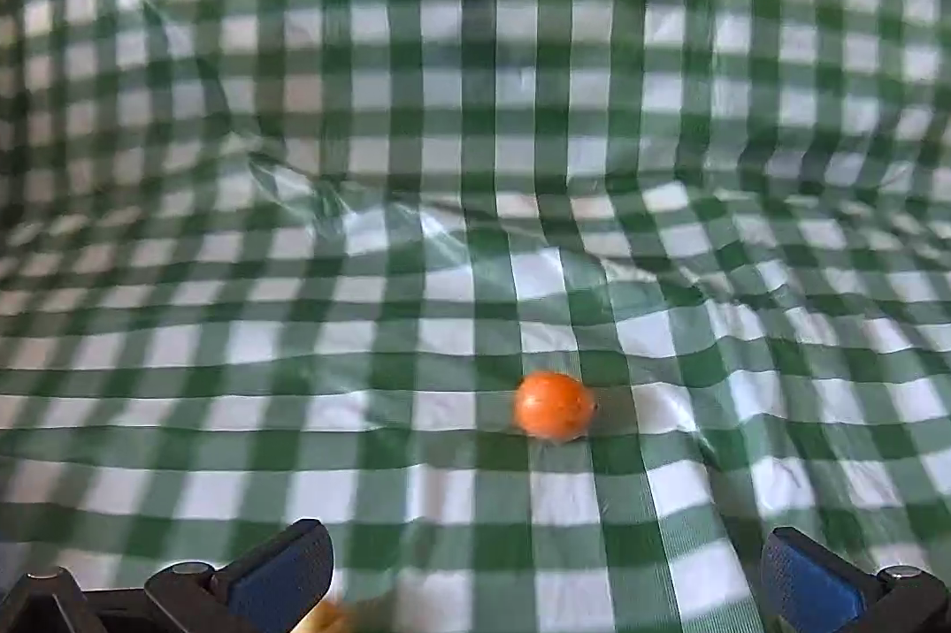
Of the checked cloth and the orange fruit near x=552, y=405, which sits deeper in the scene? the checked cloth
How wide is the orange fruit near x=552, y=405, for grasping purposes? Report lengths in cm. 4.0 centimetres
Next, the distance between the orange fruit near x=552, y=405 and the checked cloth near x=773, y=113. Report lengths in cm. 34.7 centimetres
